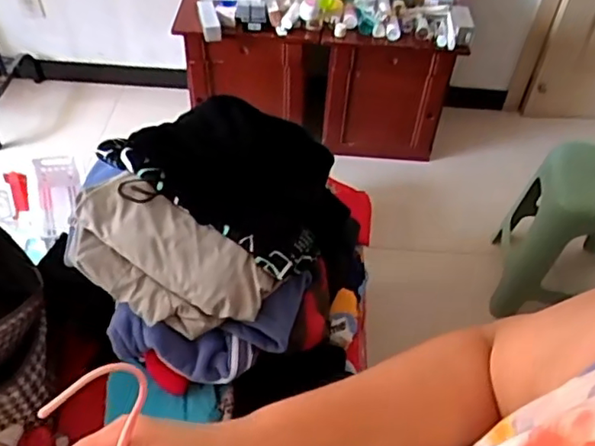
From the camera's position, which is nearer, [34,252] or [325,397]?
[325,397]

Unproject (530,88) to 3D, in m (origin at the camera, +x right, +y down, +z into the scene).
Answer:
(0.777, -0.449, 1.990)

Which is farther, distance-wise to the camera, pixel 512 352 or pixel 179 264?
pixel 179 264

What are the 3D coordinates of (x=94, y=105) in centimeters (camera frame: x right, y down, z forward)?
(-76.0, -43.9, 224.1)

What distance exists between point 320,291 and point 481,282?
3.108ft

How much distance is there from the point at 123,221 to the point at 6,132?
55.54 inches

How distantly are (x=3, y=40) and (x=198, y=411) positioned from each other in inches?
69.68

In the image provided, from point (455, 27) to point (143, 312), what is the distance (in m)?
1.209

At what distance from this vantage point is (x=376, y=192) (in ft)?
7.289

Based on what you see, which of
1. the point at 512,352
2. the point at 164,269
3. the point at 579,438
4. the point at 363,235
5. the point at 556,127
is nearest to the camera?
the point at 579,438

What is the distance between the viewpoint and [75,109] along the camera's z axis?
2238mm

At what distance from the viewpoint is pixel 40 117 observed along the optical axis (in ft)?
7.253

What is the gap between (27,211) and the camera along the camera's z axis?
1.353 meters

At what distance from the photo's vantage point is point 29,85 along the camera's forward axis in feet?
7.330

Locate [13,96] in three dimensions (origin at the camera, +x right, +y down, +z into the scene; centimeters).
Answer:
(-105.1, -46.7, 220.9)

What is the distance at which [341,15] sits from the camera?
5.473ft

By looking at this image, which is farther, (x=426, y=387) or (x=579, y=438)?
(x=426, y=387)

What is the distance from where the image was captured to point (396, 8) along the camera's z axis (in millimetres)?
1645

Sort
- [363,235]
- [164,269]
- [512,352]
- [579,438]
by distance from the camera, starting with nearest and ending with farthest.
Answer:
[579,438], [512,352], [164,269], [363,235]

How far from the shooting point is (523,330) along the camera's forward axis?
425 millimetres

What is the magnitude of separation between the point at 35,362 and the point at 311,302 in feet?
1.542

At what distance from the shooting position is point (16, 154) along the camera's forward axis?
6.886ft

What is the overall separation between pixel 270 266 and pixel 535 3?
1374mm
